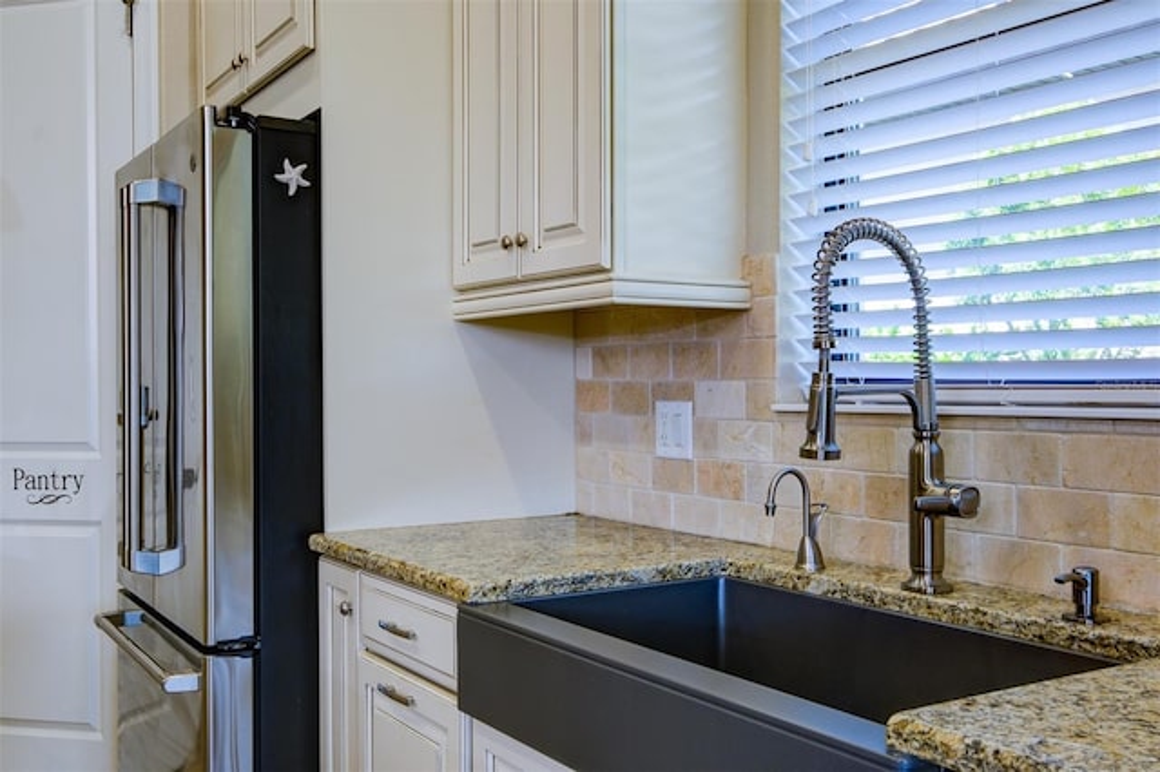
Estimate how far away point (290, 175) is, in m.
2.046
